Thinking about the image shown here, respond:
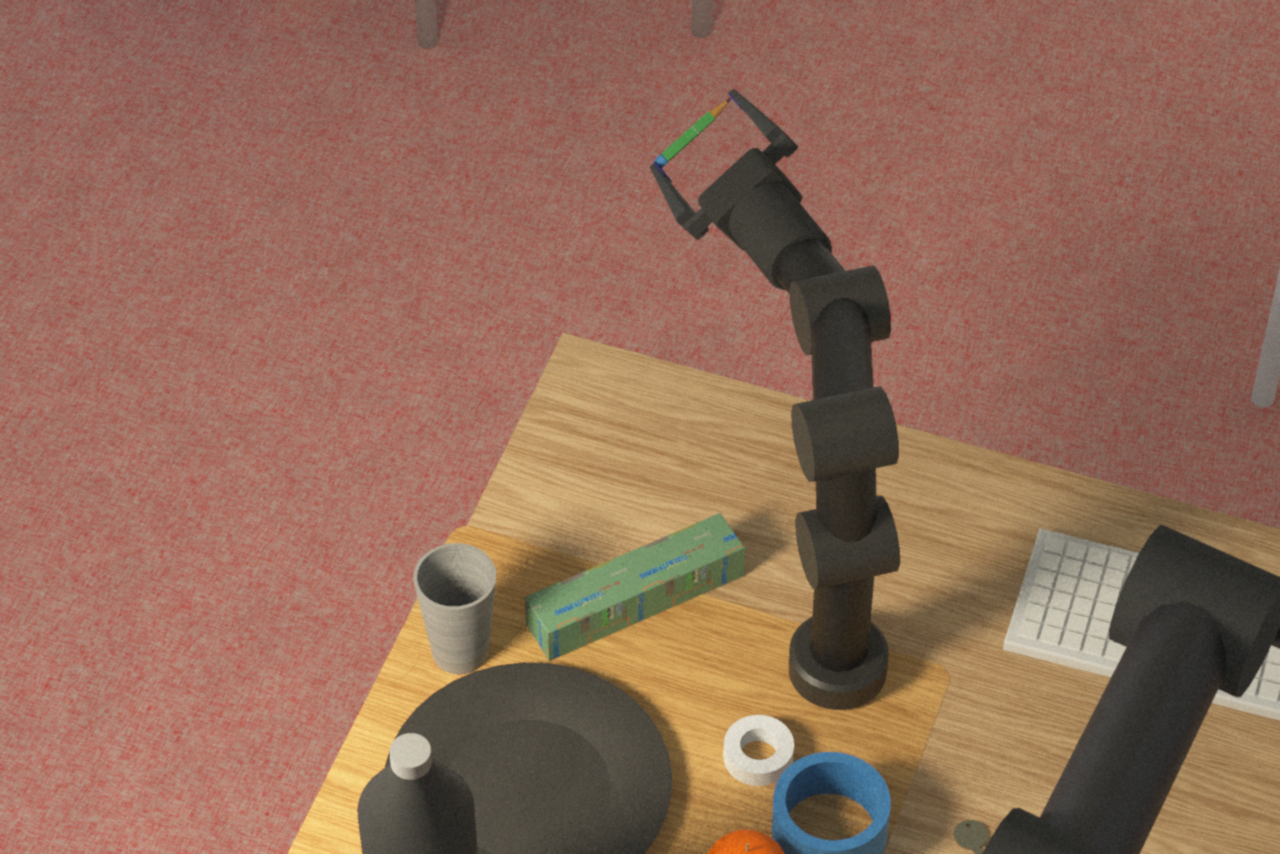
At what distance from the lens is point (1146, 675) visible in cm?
227.9

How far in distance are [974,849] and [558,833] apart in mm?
343

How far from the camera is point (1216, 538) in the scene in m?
2.95

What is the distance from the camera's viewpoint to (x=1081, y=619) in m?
2.88

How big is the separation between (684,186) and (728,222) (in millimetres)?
1566

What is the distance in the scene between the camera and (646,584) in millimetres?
2870

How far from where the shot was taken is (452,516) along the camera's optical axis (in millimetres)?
4105

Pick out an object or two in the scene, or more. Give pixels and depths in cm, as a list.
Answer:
- box (634, 586): 286.9 cm
- key (971, 835): 275.6 cm

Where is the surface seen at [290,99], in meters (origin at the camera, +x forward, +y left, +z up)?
(4.561, 0.477, 0.447)

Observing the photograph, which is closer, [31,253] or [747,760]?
[747,760]

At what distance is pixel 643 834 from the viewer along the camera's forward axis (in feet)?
9.00

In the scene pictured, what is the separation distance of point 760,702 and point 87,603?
4.617 feet

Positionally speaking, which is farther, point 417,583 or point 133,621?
point 133,621

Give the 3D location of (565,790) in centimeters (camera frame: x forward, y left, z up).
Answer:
(278.3, 6.2, -30.3)

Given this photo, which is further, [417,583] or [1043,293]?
[1043,293]

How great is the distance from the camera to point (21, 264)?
4.37m

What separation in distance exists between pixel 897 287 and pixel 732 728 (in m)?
1.62

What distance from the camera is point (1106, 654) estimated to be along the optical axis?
9.365 ft
